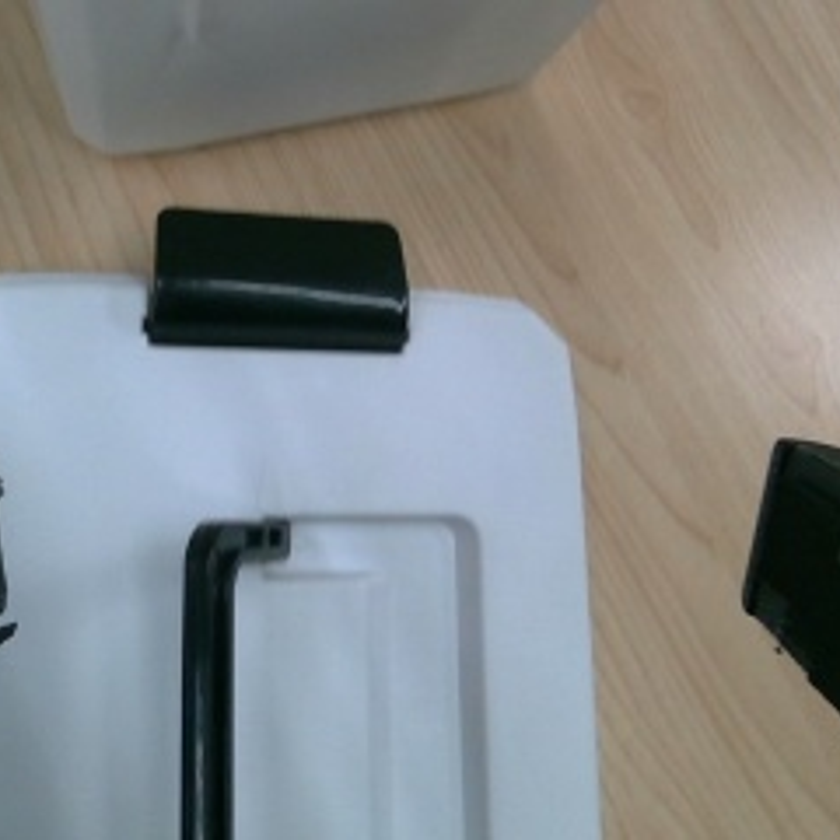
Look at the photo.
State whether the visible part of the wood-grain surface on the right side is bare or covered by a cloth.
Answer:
The visible wood-grain surface is bare.
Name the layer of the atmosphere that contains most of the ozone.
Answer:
The stratosphere
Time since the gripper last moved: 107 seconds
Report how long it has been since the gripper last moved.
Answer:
It has been 107 seconds since the gripper last moved.
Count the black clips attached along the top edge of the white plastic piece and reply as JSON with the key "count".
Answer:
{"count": 1}
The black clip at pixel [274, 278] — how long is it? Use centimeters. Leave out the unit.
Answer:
6.7
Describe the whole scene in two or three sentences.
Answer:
A white plastic lid or box top with a black clip on its edge and a thin black handle by a recessed panel lies on a light wood-grain surface. Part of a pale, cloudy plastic container is visible at the top. A dark object, probably part of the gripper, juts in from the right edge.
